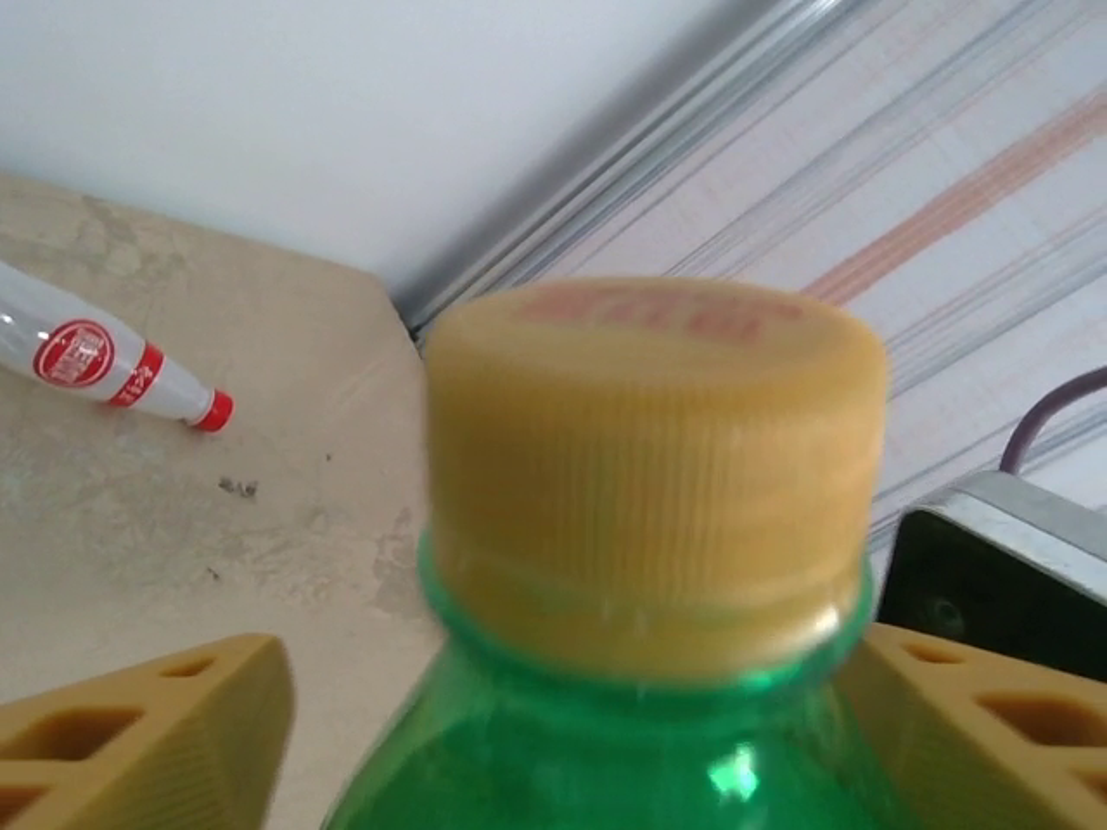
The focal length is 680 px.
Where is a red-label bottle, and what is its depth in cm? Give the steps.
Pixel: (78, 355)
Endpoints: (88, 397), (123, 324)
Apparent size = √((123 - 88)² + (397 - 324)²) = 81 px
Real size ≈ 4.9 cm
Depth = focal length · real size / apparent size = 680 · 4.9 / 81 = 41.1 cm
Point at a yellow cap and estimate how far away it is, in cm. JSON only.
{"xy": [649, 469], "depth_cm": 5.7}
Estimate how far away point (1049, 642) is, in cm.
10.7
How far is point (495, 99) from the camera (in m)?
0.680
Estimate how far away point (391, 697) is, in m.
0.483
